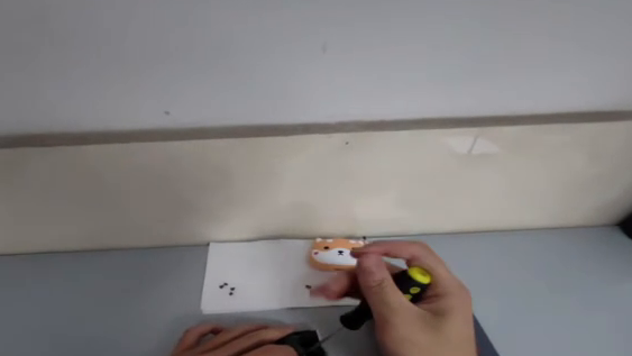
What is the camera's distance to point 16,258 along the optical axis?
36.2cm

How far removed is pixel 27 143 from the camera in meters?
0.310

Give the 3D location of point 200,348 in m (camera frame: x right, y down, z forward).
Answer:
(-0.094, 0.182, 0.245)

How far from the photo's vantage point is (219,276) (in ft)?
1.188

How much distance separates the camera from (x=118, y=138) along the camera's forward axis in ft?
1.032

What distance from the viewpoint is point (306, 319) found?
32.0 cm

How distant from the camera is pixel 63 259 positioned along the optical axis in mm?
365

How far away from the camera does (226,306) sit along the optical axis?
32.5cm

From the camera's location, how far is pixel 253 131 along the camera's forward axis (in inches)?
12.87

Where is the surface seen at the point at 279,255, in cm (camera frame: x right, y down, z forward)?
(-4.3, 12.0, 39.5)

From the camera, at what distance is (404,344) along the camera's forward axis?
0.192 metres

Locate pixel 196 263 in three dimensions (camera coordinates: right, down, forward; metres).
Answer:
(-0.140, 0.130, 0.381)
